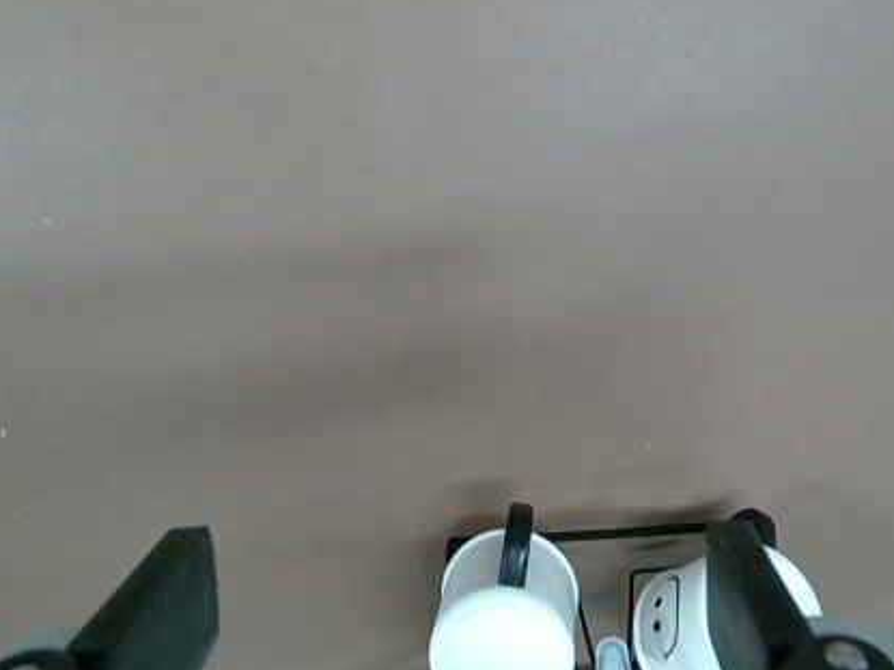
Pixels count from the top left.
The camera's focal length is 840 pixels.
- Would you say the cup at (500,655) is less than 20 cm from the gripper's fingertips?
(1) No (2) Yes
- 1
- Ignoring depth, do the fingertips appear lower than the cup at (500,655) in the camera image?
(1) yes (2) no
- 2
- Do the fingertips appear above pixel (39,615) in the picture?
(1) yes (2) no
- 1
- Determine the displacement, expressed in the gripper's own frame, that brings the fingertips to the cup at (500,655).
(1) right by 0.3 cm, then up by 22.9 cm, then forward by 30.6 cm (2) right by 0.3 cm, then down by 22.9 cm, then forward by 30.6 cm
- 2
